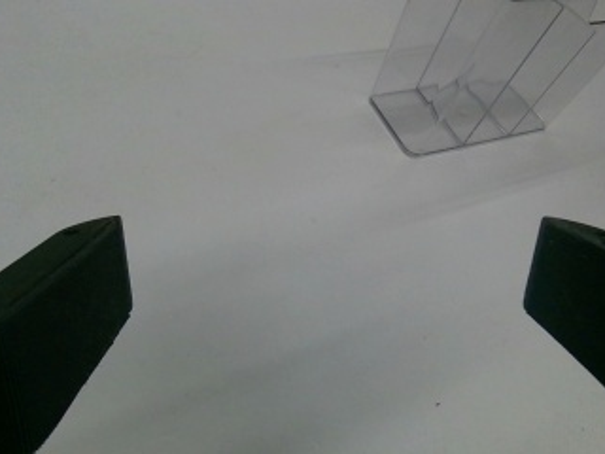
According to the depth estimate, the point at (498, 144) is 28.2cm from the camera.
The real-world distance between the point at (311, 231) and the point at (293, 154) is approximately 5.4cm.
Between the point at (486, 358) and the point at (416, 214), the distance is 8.3cm.
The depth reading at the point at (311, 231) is 21.4cm.
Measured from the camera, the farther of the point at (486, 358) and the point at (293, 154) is the point at (293, 154).
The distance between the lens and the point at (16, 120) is 21.9cm.
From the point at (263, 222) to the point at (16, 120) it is 14.5cm.
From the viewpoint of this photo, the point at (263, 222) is 21.2cm away.
